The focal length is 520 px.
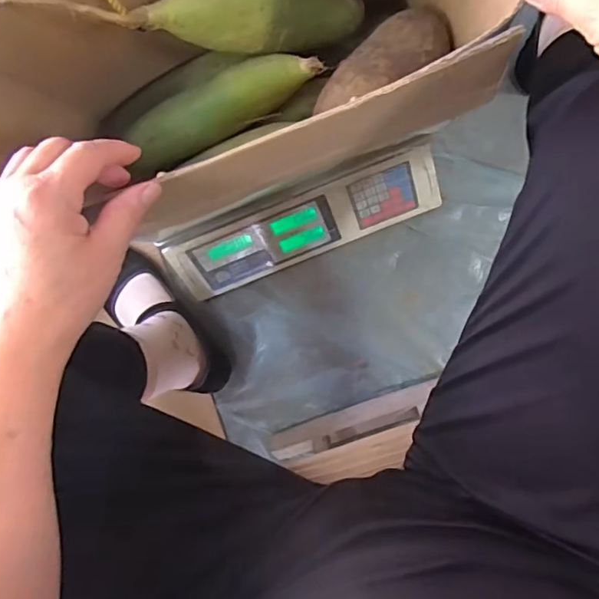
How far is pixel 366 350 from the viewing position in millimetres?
686

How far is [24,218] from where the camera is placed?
0.861ft

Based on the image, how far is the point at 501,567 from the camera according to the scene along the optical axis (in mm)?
297

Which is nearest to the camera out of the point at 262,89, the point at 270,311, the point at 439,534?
the point at 439,534

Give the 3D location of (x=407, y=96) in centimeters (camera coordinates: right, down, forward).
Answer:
(6.8, -12.7, 31.6)

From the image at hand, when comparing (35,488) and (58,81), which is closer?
(35,488)

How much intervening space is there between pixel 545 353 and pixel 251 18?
32.9 cm

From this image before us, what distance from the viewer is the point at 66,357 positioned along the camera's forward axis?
0.289 meters

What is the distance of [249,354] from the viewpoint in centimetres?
70.2

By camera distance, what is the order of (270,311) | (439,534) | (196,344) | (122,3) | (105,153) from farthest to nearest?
(270,311)
(196,344)
(122,3)
(439,534)
(105,153)

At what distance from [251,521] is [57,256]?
22.7 centimetres

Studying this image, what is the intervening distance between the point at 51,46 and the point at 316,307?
15.96 inches

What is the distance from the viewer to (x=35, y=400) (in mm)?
277

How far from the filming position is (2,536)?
0.883 ft

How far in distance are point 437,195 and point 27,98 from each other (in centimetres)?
44.4

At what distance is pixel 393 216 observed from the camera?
0.642 m

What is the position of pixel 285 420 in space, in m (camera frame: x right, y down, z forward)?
(-0.018, 0.161, 0.699)

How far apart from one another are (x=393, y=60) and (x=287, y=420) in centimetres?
46.3

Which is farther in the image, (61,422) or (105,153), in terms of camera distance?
(61,422)

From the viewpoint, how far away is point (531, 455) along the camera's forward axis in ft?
1.024

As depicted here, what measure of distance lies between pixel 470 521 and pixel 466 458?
4.1 cm

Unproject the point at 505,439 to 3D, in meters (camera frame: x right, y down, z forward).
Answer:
(0.131, 0.089, 0.328)

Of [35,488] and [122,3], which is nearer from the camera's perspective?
[35,488]
